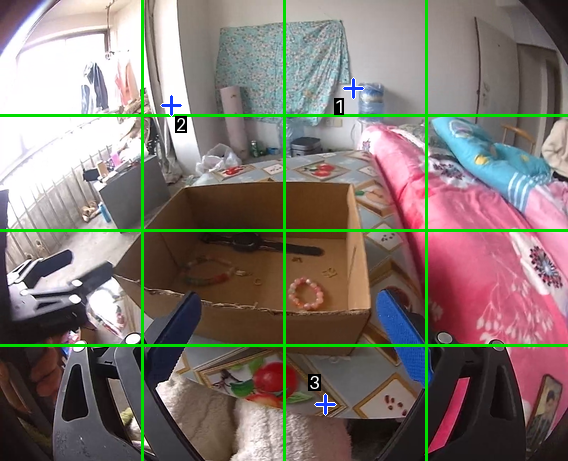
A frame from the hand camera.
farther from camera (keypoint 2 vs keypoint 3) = Keypoint 2
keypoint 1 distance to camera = 1.71 m
